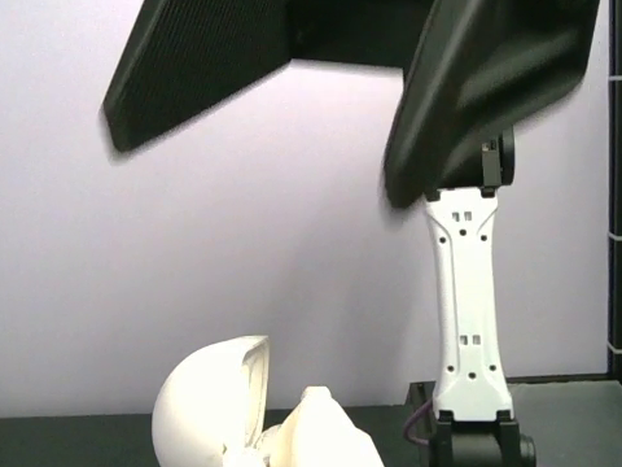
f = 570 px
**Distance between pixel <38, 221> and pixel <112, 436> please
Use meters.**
0.329 m

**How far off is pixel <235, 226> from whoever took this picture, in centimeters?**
81.3 cm

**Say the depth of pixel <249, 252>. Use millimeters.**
820 mm

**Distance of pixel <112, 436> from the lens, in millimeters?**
789 mm

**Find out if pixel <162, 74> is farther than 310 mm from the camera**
No

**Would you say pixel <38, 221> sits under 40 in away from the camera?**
Yes

